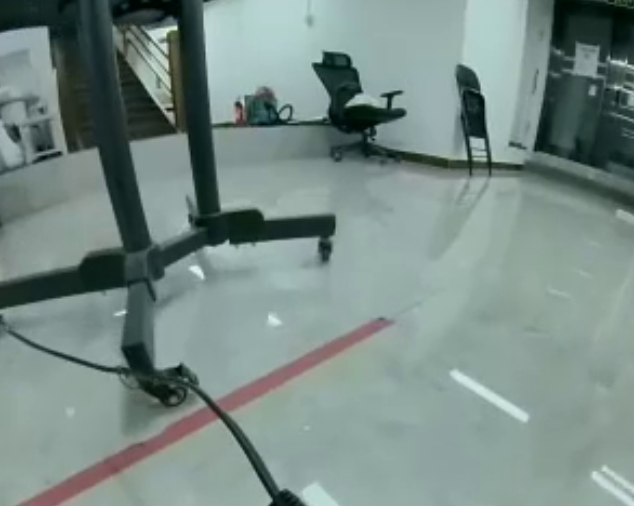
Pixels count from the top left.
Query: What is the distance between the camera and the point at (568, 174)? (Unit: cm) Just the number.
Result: 421.9
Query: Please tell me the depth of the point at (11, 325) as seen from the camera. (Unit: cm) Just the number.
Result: 56.3
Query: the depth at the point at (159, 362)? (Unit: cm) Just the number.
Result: 46.4
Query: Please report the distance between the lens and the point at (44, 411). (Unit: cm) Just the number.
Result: 35.0
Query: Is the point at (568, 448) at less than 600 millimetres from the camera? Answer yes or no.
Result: yes
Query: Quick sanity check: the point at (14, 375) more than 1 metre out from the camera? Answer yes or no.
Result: no
